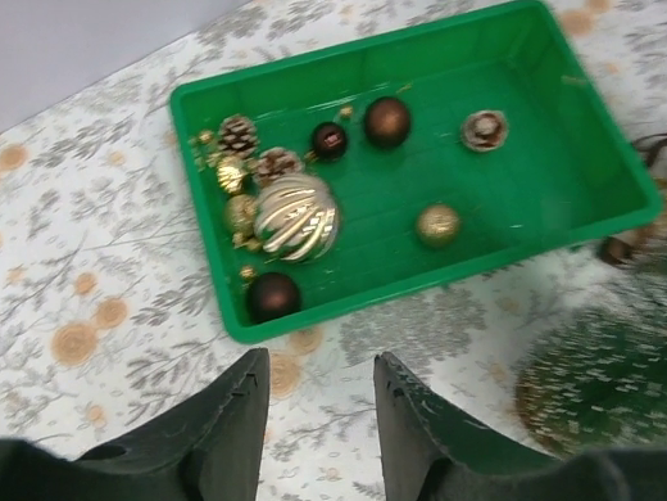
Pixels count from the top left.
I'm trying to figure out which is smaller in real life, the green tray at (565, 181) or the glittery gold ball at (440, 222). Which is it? The glittery gold ball.
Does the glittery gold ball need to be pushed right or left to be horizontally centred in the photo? Left.
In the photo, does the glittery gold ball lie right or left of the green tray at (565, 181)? Left.
